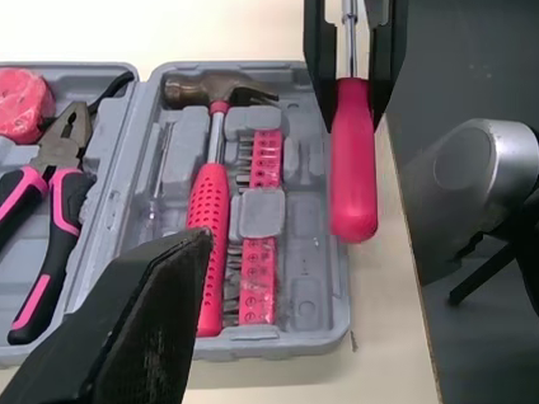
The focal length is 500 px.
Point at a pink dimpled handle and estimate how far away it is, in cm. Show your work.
Pixel: (354, 175)
Edges: (331, 160), (374, 160)
Size in pixels = 374 - 331 = 43 px
True size ≈ 1.9 cm
Depth = focal length * true size / size in pixels = 500 * 1.9 / 43 = 22.1 cm
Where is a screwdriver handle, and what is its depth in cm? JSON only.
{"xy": [70, 184], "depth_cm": 26.3}
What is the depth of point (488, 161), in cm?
37.9
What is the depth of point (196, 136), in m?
0.29
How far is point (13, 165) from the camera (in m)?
0.28
